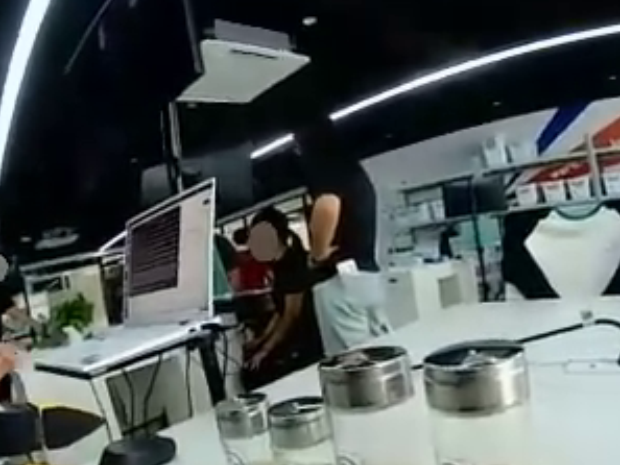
> Which sits further from the lens, the short bottles at <243, 453> or the point at <84, 19>?
the point at <84, 19>
> what depth is the point at <554, 340> at
I need it in centimetres. A rough figure will do. Don't use digits.
sixty-two centimetres
> What is the range offset of the point at <383, 167> behind the point at <491, 236>, in centimetres? A rough figure will do. Don't use digits.
two hundred fifty centimetres
> From the camera's point of view, is the point at <439, 368> or the point at <38, 86> farther away?
the point at <38, 86>
> Tell me how far into the scene the point at <531, 174> sits, measured from the camera. I need it in centimetres. A rough figure will do. Don't use digits.
four hundred eighty-eight centimetres
